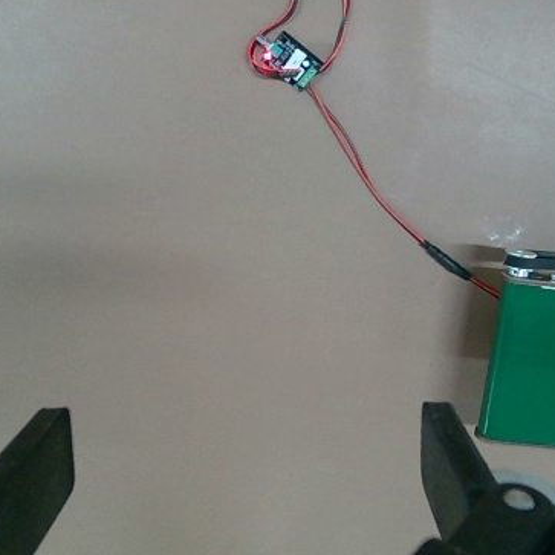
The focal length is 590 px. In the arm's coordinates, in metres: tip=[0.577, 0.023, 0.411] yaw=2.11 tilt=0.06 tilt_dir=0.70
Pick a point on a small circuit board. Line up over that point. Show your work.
Small circuit board: pixel (292, 61)
Spot straight below the gripper: (273, 196)
Error right in the image ≈ 0.021 m
Error up in the image ≈ 0.127 m
Image right, in the arm's axes = (cos(yaw), sin(yaw)) = (cos(2.11), sin(2.11)) = (-0.513, 0.858)
Image up, in the arm's axes = (-sin(yaw), cos(yaw)) = (-0.858, -0.513)
Move = error right · image right + error up · image up = 0.021 · (-0.513, 0.858) + 0.127 · (-0.858, -0.513) = (-0.120, -0.047) m
Target = tip + move = (0.577, 0.023) + (-0.120, -0.047) = (0.457, -0.024) m
Length of the move = √((-0.120)² + (-0.047)²) = 0.129 m
Lined up to begin with (within 0.02 m)? 0.129 ≥ 0.02, so no
